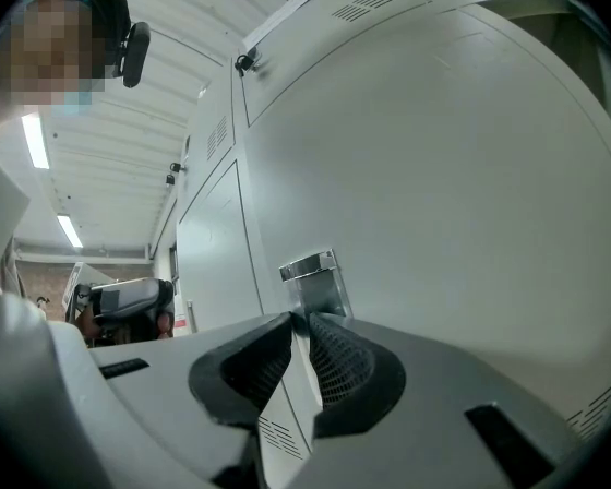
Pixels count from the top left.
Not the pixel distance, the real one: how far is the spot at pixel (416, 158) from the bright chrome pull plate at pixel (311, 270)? 9.4 cm
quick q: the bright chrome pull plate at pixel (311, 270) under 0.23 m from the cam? yes
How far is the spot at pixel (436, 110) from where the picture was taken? 6.3 cm
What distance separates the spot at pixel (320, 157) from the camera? 11.0 cm
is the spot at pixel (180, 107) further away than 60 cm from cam yes
